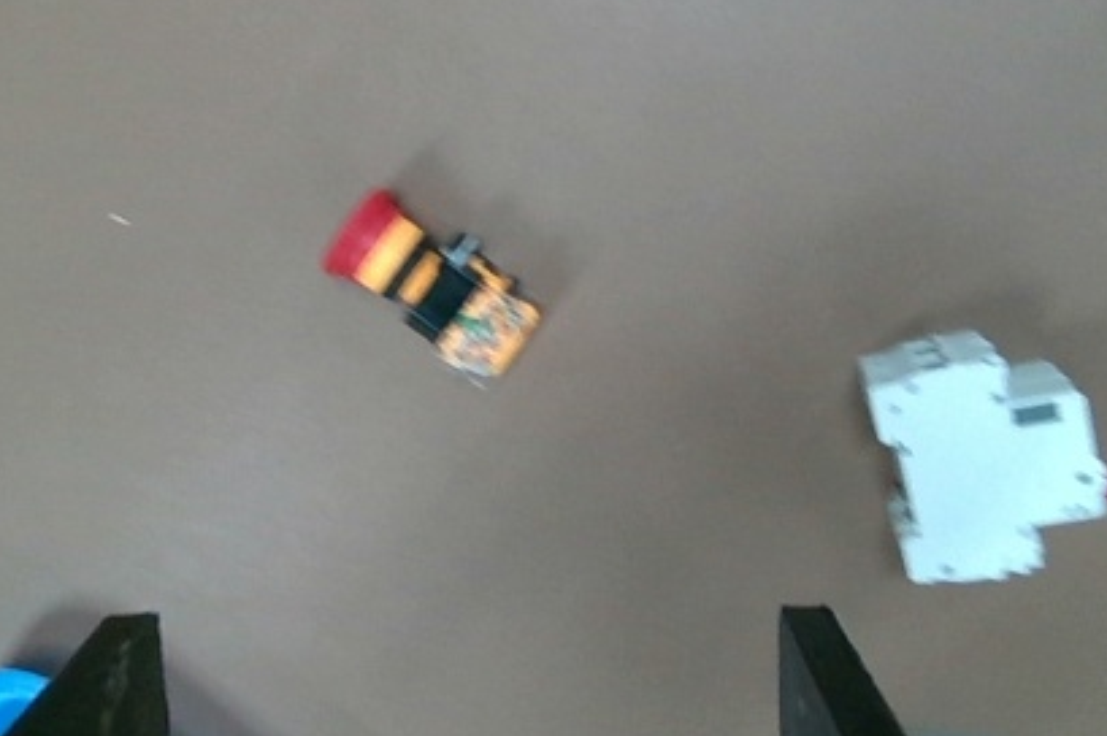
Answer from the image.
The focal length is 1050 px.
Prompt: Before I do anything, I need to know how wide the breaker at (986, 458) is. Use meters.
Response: 0.065

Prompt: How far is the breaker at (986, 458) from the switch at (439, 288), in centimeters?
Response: 19.6

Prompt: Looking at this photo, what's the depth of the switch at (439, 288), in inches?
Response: 14.9

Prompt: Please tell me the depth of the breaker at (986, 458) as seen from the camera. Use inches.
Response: 13.7

